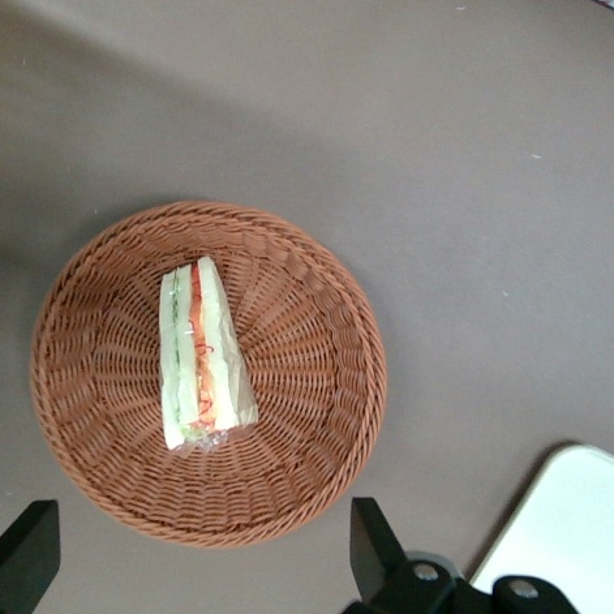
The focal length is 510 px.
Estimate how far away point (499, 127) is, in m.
0.430
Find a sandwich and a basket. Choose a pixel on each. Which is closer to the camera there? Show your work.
Sandwich: at (198, 357), depth ≈ 36.7 cm
Basket: at (307, 445), depth ≈ 46.5 cm
Comparison: 36.7 < 46.5
Answer: sandwich
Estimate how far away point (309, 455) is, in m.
0.458
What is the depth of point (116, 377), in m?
0.457
